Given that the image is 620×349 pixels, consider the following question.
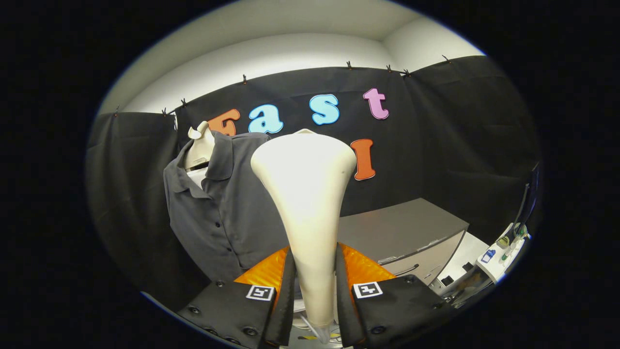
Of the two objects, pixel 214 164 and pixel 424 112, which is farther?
pixel 424 112

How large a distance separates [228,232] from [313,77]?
1261mm

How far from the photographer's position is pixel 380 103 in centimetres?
106.6

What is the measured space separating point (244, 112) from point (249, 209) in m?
0.92

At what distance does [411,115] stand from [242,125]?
1.40m

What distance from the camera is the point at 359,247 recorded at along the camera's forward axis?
0.44 m

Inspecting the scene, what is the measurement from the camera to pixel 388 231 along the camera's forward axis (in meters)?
0.48

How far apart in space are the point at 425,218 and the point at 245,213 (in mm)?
620

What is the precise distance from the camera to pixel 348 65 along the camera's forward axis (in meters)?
0.99

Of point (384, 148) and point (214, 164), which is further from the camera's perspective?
point (384, 148)

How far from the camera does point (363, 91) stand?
40.61 inches

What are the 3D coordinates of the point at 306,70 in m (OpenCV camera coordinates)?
(-0.061, -1.007, 0.957)

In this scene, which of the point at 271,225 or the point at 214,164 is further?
the point at 271,225

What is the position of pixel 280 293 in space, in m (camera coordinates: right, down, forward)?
(-0.019, 0.071, 0.064)

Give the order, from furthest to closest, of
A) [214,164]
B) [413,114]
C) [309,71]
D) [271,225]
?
[413,114] > [309,71] > [271,225] > [214,164]

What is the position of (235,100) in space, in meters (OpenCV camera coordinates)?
(-0.603, -0.699, 0.945)

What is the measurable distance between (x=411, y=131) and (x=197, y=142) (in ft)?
4.83

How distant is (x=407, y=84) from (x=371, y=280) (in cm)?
171.6

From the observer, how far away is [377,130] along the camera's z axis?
3.635 feet

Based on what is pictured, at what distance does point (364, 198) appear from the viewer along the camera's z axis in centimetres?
120.1

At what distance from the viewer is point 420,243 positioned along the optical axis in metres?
0.37

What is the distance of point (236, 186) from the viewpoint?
412mm

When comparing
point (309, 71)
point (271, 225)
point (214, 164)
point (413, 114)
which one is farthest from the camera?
point (413, 114)
